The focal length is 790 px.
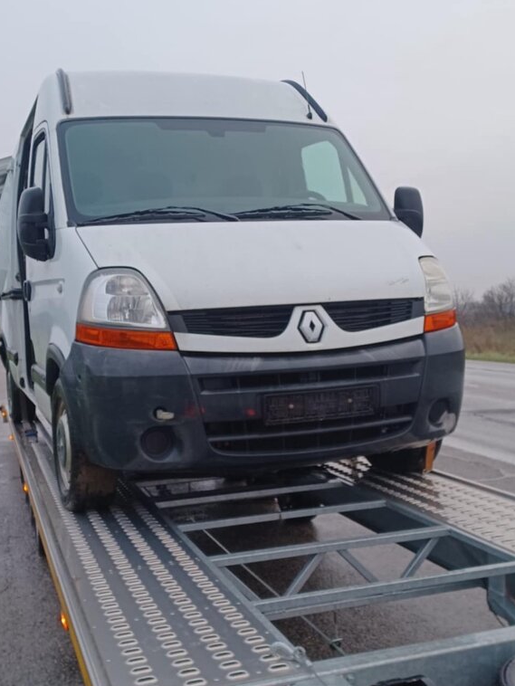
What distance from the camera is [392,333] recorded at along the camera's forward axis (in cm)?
378

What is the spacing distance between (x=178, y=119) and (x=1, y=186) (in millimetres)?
4757

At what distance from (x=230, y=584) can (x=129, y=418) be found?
887 mm

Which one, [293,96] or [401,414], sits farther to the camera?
[293,96]

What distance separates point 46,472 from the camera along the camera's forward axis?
4823 millimetres

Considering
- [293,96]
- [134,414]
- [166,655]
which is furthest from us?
[293,96]

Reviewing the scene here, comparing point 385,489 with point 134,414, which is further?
point 385,489

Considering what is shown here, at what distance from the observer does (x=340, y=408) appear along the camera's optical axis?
3.62 meters

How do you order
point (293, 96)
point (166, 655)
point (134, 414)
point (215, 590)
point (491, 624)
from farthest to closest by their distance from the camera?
point (293, 96) → point (491, 624) → point (134, 414) → point (215, 590) → point (166, 655)

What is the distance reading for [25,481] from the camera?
5.36 meters

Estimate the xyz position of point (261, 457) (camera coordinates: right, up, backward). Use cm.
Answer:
(2, -52, -354)

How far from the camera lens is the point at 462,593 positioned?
4.58 m

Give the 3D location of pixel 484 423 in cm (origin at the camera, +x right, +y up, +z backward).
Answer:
(306, -109, -1079)

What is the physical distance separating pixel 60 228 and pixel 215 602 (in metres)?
2.30

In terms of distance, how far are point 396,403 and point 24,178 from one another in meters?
3.53

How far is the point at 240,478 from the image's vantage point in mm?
4421

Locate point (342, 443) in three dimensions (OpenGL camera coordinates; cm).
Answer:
(40, -47, -369)

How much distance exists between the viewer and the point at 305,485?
4.34 meters

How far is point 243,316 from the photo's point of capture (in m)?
3.52

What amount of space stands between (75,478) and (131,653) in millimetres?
1631

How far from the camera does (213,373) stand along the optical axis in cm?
341

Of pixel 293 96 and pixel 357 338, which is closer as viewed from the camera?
pixel 357 338

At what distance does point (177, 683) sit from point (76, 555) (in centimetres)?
127
